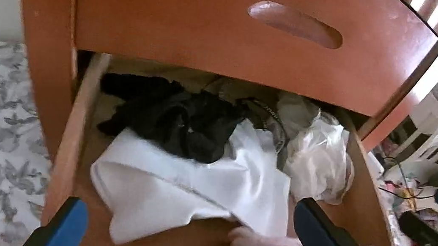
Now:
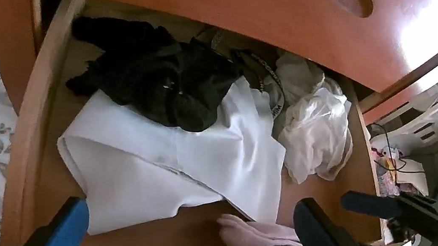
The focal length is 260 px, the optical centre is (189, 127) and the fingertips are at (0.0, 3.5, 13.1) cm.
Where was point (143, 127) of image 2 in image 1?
[161, 156]
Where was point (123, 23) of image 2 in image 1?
[143, 78]
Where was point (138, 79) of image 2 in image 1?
[156, 118]
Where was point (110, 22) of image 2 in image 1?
[133, 78]
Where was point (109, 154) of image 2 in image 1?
[133, 176]
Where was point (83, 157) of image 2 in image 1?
[111, 182]
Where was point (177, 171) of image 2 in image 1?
[190, 189]
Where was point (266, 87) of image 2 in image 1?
[269, 127]
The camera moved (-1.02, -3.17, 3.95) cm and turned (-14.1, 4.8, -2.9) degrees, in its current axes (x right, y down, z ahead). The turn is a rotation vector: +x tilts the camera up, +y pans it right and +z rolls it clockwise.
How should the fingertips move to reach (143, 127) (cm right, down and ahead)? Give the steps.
Match in image 1: (161, 156)
Lens distortion: small
Corrected for the turn = (161, 156) rotated by (14.1, -4.8, 2.9) degrees = (139, 90)
Disparity in y = 90 - 127 = -37 px
Pixels from centre = 90 - 127 = -37 px
Depth = (focal length * move down - pixels from centre * move ahead) / disparity = (260 * (-3.17) - (-37) * 3.95) / (-37) = (-824.2 - (-146.15)) / (-37) = -678.05 / (-37) = 18.3 cm
Right of the camera = (x - centre x) * depth / focal length = (143 - 189) * 18.3 / 260 = -3.2 cm
Down from the camera = (y - centre y) * depth / focal length = (127 - 127) * 18.3 / 260 = 0.0 cm
Offset = (right, down, depth) - fingertips = (-3.2, 0.0, 18.3) - (0.0, 3.5, 13.1) = (-3.2, -3.5, 5.2) cm
If I closed now, would that point be between the fingertips? no
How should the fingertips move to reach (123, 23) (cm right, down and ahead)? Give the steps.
Match in image 1: (143, 78)
Lens distortion: too large to triangulate
Depth by eye ~ 23.1 cm
Right of the camera ~ -6.4 cm
Down from the camera ~ -10.0 cm
Offset = (right, down, depth) - fingertips = (-6.4, -10.0, 23.1) - (0.0, 3.5, 13.1) = (-6.4, -13.5, 10.0) cm
If I closed now, would that point be between the fingertips? no
